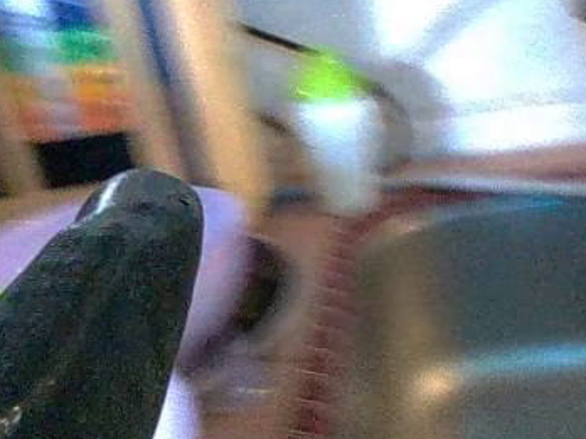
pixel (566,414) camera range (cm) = 46.8
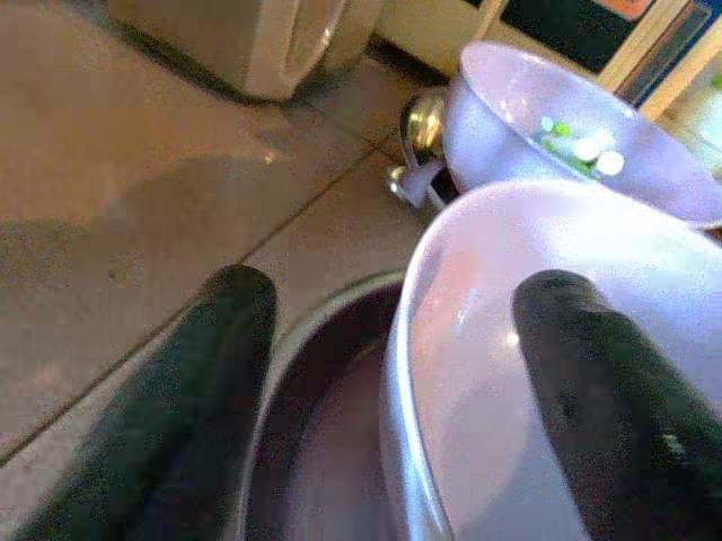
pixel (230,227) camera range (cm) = 18.2
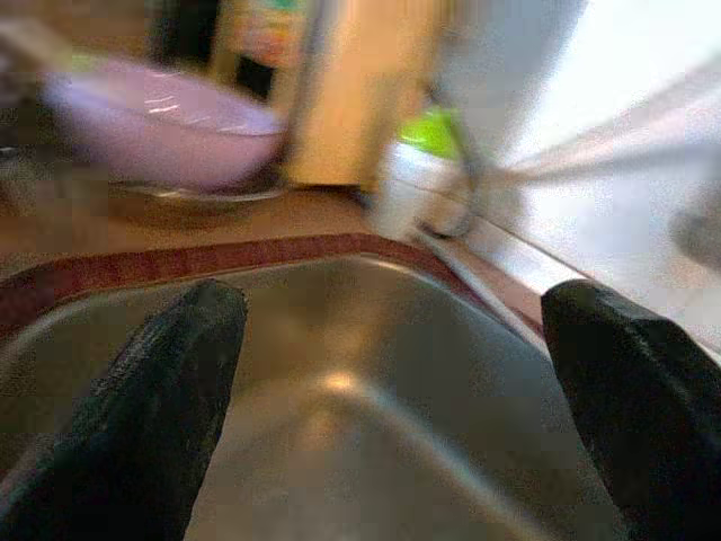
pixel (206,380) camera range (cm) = 7.6
